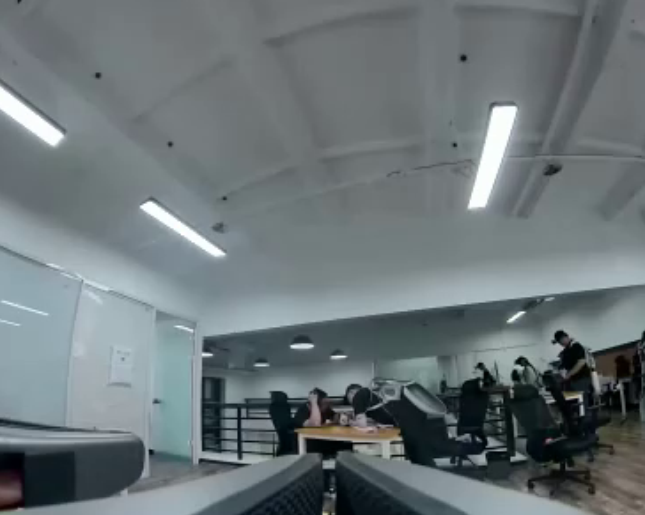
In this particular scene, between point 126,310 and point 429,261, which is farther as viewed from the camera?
point 429,261

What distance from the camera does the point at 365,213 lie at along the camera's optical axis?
13.528 feet

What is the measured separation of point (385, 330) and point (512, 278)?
8.849 ft

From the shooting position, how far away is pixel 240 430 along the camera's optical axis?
3.500 m

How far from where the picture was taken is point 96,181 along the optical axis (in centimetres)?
293.9

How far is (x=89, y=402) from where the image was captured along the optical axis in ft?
6.951

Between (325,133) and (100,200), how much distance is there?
2.963 meters

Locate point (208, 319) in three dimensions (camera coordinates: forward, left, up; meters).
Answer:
(4.356, 1.987, -1.008)

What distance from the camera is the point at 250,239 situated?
4.540 metres

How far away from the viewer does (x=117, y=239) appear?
10.521 ft

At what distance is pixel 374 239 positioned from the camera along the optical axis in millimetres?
4121

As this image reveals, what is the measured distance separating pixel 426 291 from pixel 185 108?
3.575m

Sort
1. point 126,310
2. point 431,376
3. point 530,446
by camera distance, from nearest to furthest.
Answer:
point 530,446 < point 126,310 < point 431,376

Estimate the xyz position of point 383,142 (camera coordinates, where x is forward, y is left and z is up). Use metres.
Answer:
(3.065, -0.683, 1.339)

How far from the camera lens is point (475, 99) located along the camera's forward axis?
8.144 feet

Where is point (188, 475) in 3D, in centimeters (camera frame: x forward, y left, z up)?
(258.0, 184.3, -277.5)

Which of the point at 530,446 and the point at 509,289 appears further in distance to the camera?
the point at 509,289

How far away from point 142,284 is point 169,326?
1153 mm

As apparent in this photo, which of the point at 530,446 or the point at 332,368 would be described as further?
the point at 332,368

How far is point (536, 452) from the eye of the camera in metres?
1.568

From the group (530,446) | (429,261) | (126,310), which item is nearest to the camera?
(530,446)

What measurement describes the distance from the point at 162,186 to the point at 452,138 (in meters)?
3.546

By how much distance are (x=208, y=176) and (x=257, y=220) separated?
1045mm
